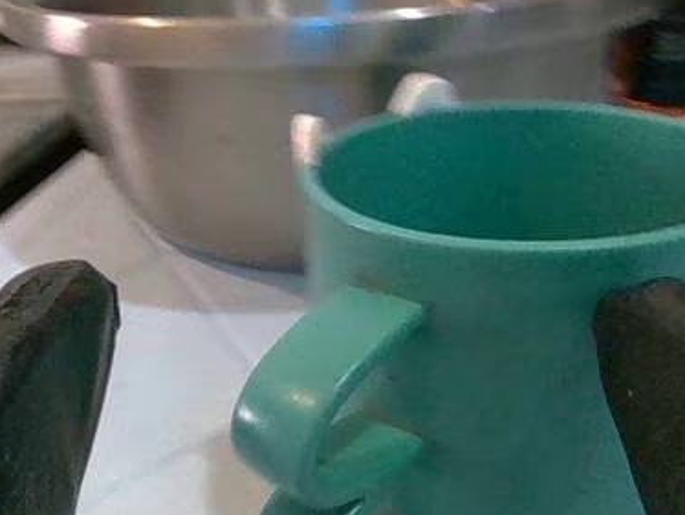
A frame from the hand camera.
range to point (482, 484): 4.9in
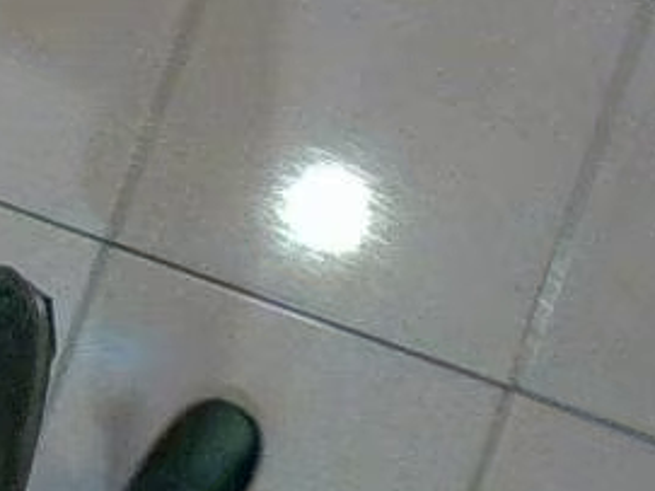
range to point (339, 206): 26.1in
